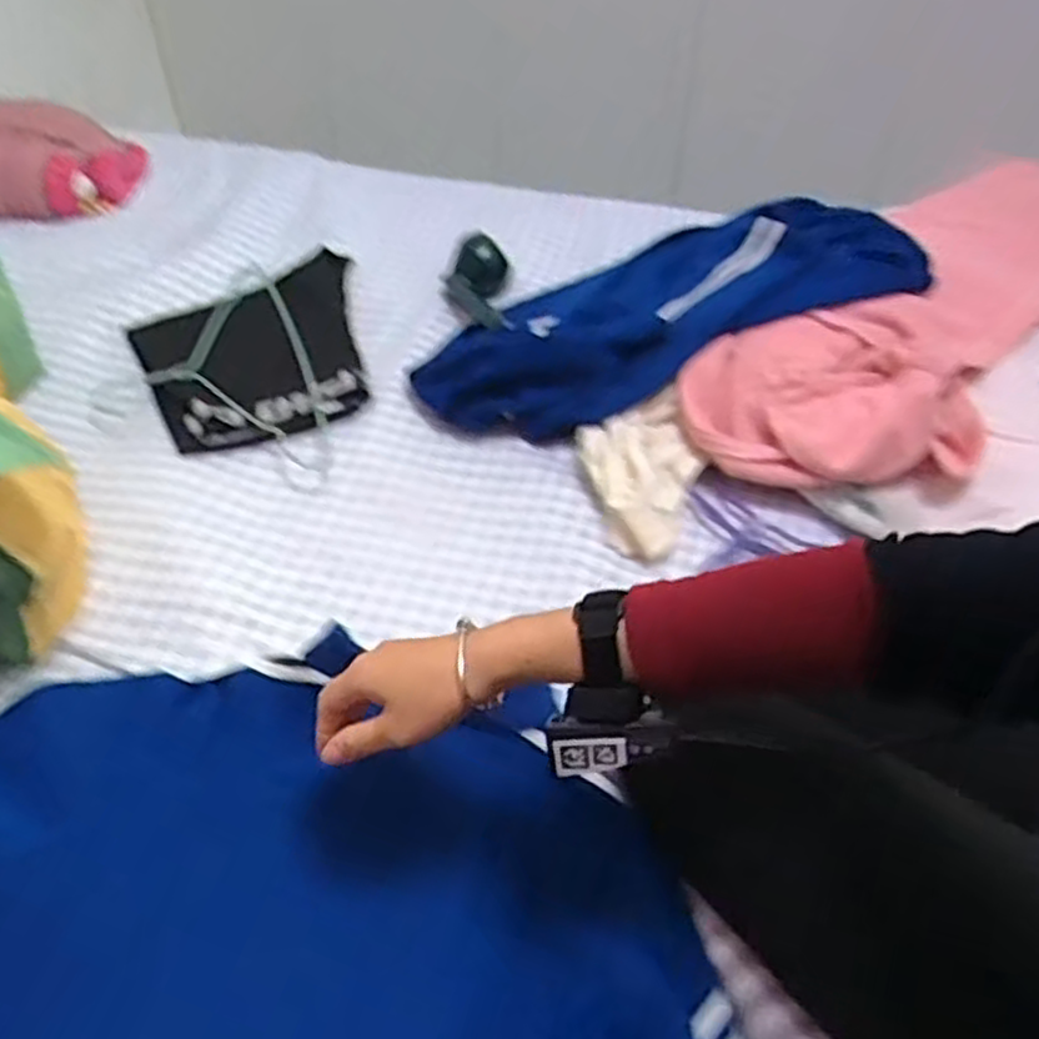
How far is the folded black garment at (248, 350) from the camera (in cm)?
98.5
